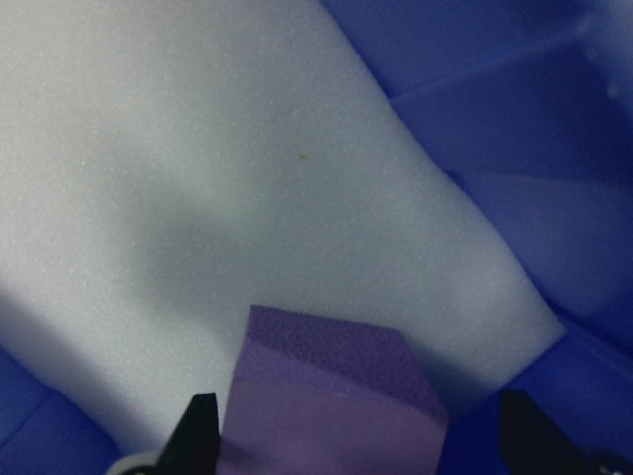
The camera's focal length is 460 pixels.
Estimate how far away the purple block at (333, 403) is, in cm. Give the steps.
Real size ~ 5.9 cm
Opposite edges: (230, 389), (447, 420)
Size in pixels = sqrt((447 - 230)**2 + (420 - 389)**2) = 219 px
Depth = focal length * real size / size in pixels = 460 * 5.9 / 219 = 12.4 cm
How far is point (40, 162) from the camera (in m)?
0.16
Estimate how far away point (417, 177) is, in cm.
17.2
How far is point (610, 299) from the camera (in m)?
0.13
